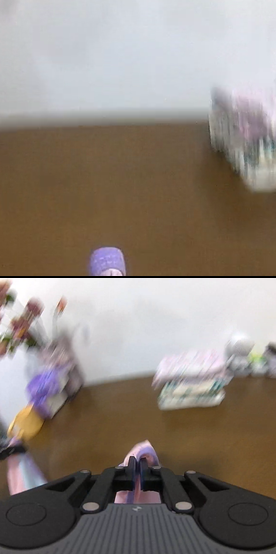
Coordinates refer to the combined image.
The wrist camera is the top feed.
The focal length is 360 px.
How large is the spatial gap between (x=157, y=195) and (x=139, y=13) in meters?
0.31

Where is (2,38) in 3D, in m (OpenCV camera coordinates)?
(-0.198, -0.156, 0.498)

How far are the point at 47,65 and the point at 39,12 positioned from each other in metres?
0.09

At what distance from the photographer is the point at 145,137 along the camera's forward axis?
54.1cm

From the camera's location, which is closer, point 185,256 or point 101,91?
point 185,256

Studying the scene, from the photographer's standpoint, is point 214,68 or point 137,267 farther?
point 214,68

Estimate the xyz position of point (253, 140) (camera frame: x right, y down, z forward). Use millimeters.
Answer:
(153, -1, 459)

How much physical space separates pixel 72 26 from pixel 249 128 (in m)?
0.30

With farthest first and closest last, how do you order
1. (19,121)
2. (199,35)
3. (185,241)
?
(199,35) → (19,121) → (185,241)

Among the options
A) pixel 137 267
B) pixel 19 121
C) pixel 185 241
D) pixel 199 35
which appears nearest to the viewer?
pixel 137 267

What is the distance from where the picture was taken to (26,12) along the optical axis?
49.5cm

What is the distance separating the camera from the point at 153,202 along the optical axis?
39.3 cm

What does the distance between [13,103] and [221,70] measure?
14.56 inches

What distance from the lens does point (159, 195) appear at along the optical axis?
40.8cm

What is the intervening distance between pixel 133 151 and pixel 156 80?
170 millimetres

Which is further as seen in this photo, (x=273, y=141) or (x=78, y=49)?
(x=78, y=49)

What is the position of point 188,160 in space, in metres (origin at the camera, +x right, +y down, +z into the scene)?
(0.070, 0.030, 0.494)

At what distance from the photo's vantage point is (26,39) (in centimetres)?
51.3

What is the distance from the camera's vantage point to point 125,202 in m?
0.39

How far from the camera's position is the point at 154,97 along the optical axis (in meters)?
0.63

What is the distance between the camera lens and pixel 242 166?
18.68 inches

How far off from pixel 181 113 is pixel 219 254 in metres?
0.36

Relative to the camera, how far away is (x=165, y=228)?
35.5 cm
